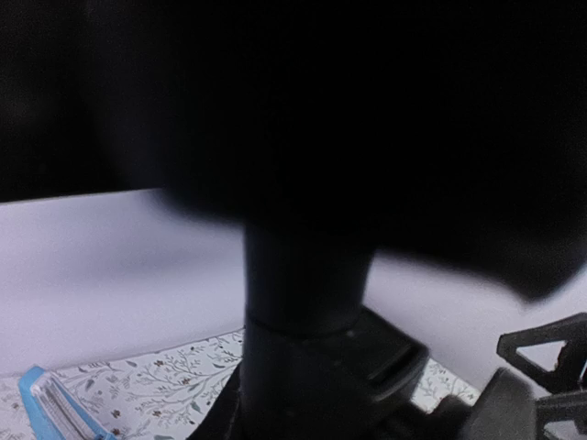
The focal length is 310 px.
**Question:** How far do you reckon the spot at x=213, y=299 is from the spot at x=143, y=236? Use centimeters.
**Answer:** Just about 20.4 cm.

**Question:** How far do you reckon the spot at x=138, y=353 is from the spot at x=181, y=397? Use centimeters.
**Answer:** Just about 15.3 cm.

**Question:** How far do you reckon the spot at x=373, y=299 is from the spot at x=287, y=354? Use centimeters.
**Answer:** Just about 77.0 cm.

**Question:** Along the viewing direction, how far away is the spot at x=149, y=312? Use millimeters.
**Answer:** Looks like 551 mm.

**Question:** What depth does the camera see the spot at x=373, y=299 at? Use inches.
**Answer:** I'd estimate 30.3 in.

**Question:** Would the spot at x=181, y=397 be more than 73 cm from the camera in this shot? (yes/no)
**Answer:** no

